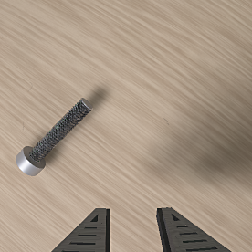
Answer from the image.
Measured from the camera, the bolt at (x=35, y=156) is 5.7 inches away.
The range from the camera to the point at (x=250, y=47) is 5.1 inches.
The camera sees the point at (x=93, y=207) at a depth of 6.0 inches.
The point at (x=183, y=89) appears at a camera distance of 5.4 inches.
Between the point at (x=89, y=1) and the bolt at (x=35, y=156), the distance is 3.3 inches.
